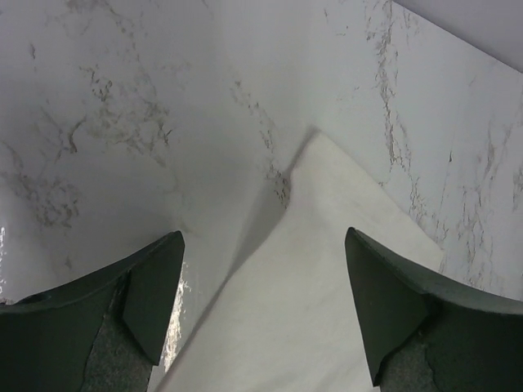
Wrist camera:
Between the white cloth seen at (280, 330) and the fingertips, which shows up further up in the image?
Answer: The fingertips.
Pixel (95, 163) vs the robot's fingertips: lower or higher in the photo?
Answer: Higher.
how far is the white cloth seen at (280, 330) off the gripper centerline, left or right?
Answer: 0.011 m to the right.
